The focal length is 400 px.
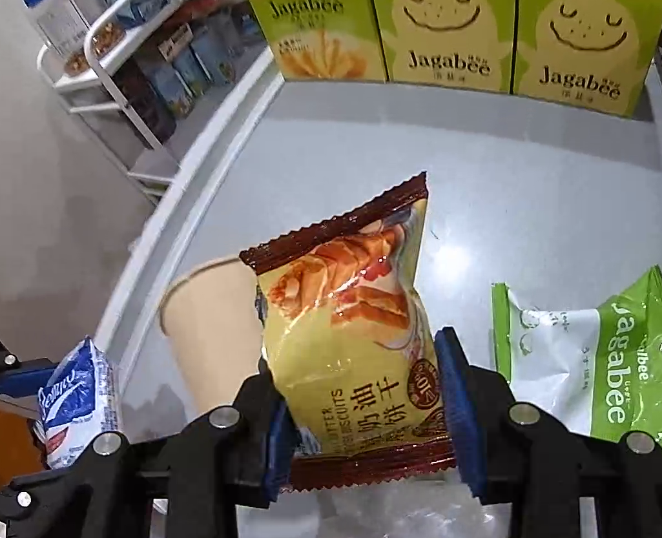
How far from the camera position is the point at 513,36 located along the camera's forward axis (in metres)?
0.216

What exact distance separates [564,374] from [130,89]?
28.68 inches

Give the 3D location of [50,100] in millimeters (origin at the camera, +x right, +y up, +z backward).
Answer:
(-489, 272, -508)

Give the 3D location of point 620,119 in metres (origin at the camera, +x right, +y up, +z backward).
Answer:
(0.219, 0.113, -0.229)

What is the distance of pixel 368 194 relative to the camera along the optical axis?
260mm

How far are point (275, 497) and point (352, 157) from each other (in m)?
0.244

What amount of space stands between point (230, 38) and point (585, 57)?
0.733 metres

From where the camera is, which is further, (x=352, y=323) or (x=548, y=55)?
(x=548, y=55)

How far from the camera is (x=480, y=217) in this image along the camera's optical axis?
230 millimetres

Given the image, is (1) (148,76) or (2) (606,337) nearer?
(2) (606,337)

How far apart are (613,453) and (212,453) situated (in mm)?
82

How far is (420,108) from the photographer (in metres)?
0.283

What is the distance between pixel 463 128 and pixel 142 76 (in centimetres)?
61.1

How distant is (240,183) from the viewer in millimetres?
298

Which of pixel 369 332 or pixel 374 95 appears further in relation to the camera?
pixel 374 95

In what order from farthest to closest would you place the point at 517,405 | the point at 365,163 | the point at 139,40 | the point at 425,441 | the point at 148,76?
the point at 148,76
the point at 139,40
the point at 365,163
the point at 425,441
the point at 517,405

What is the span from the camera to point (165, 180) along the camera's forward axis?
66.9 cm

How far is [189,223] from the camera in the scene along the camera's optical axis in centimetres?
29.1

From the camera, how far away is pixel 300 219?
10.48 inches

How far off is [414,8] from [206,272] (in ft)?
0.716

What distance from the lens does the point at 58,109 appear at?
530mm

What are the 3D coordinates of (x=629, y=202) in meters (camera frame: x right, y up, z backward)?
(0.192, 0.041, -0.202)

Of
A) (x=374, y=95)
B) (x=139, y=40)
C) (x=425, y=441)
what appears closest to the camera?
(x=425, y=441)
